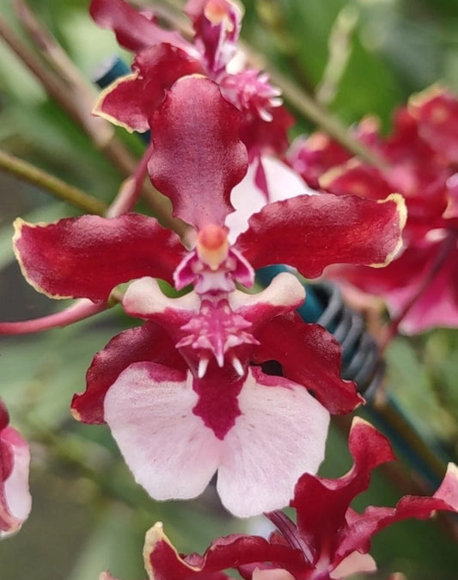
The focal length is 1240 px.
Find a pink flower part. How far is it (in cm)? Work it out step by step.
Location: (201, 449)
Opposite edges: (105, 418), (323, 453)
Apparent size = sqrt((323 - 105)^2 + (453 - 418)^2) = 221 px
Physical size: about 1.7 cm
Distance = focal length * physical size / apparent size = 1240 * 1.7 / 221 = 9.5 cm
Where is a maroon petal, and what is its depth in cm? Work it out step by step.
Location: (325, 231)
Opposite edges: (237, 240), (404, 223)
Apparent size = sqrt((404 - 237)^2 + (240 - 223)^2) = 168 px
Physical size: about 1.4 cm
Distance = focal length * physical size / apparent size = 1240 * 1.4 / 168 = 10.3 cm
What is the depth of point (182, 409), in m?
0.10
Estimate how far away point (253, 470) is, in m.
0.10
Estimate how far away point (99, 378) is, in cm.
10.0
